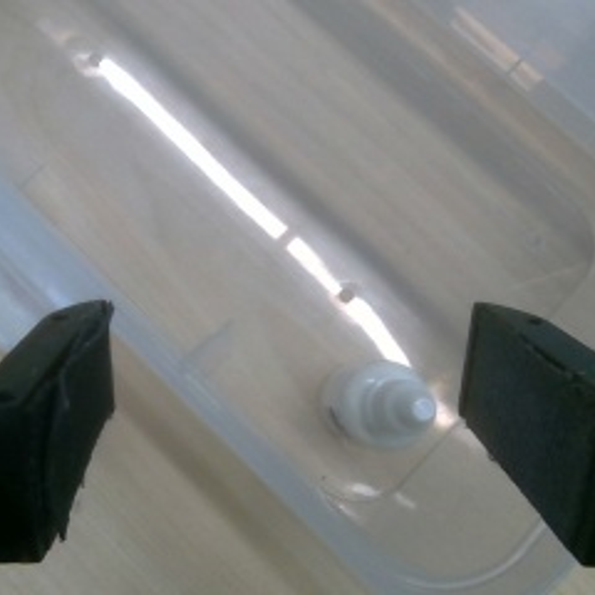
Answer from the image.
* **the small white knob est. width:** 4.1 cm
